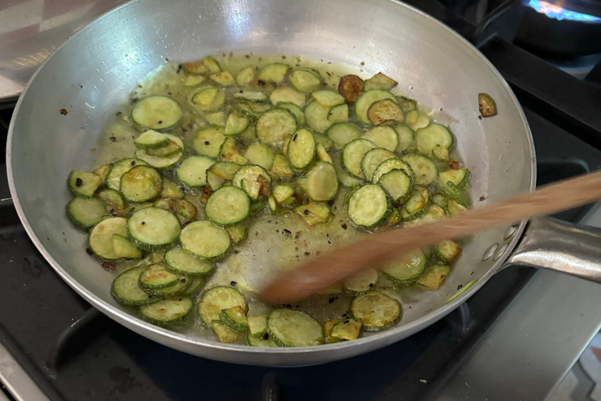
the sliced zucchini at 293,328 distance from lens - 33.4 cm
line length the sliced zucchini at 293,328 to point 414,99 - 23.0 cm
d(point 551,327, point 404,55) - 24.1 cm
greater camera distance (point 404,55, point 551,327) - point 404,55
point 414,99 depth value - 47.8 cm
